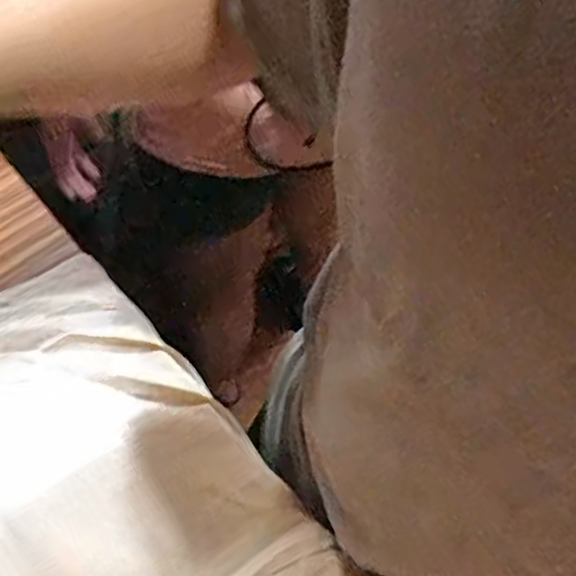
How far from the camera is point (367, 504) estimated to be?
42.1cm

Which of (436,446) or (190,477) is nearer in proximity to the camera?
(436,446)

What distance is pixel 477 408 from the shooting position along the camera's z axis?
0.965 ft

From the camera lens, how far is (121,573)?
0.49 m

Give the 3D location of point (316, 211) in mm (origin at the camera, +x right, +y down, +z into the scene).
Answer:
(44, -118, 1114)

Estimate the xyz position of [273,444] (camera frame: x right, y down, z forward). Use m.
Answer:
(-0.014, 0.146, 0.644)

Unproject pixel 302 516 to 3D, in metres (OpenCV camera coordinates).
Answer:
(0.011, 0.175, 0.525)

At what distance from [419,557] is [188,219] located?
706 millimetres

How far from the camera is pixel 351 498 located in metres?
0.44

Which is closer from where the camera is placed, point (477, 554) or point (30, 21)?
point (477, 554)

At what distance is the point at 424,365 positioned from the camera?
0.31 meters

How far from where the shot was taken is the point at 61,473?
21.14 inches

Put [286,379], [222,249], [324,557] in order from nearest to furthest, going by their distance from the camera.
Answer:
[324,557] < [286,379] < [222,249]

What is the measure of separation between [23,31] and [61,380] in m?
0.28

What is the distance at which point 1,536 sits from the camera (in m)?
0.51

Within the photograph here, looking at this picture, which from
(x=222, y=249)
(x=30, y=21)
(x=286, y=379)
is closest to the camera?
(x=30, y=21)

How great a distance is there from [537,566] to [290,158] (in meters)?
0.58

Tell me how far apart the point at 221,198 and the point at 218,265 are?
10.7cm

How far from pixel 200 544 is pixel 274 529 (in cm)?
5.7

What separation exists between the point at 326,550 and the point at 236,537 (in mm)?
68

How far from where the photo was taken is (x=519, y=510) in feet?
0.96

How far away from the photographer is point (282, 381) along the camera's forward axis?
63.7 centimetres

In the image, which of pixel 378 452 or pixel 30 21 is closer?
pixel 378 452
